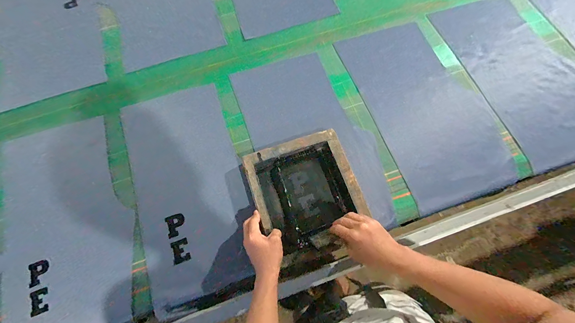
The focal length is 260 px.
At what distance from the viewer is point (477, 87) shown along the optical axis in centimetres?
75.1

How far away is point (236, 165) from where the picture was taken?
688mm

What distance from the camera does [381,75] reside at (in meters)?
0.743

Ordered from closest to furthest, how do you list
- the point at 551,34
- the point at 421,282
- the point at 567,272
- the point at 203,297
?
the point at 421,282 < the point at 203,297 < the point at 551,34 < the point at 567,272

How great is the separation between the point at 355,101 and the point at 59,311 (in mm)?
916

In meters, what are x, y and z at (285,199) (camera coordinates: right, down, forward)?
(-0.004, 0.095, 0.648)

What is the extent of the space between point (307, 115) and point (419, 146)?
0.318m

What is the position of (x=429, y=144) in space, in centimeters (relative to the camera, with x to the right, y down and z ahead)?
(38.8, -4.6, 70.4)

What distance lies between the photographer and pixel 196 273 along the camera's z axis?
606 mm

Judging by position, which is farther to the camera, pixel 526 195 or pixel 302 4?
pixel 302 4

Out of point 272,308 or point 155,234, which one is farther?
point 155,234

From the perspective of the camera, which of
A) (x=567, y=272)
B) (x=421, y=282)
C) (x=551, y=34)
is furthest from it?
(x=567, y=272)

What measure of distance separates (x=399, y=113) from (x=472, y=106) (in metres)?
0.211

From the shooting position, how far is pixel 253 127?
0.717m

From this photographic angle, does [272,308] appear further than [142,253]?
No

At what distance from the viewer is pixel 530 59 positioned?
782mm

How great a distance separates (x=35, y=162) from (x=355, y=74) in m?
0.909

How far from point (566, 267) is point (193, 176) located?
7.327 feet

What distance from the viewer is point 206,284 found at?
0.599 metres

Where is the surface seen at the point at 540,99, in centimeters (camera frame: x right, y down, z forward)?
(74.0, -18.1, 75.2)

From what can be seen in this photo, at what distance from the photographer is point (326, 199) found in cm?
64.5

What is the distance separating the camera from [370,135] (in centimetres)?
70.7

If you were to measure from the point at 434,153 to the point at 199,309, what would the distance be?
706 mm
